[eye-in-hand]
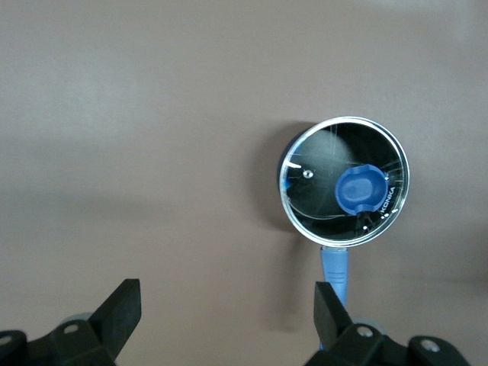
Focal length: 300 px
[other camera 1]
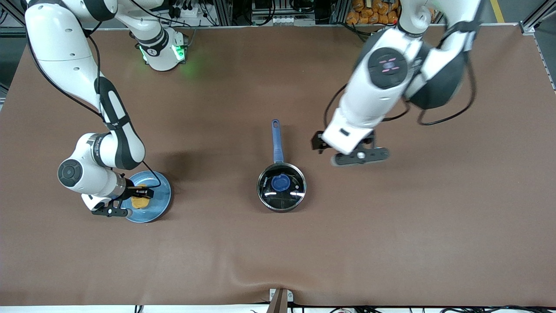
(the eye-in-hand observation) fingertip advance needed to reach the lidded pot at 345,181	0.178 metres
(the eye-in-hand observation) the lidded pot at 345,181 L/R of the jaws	Right
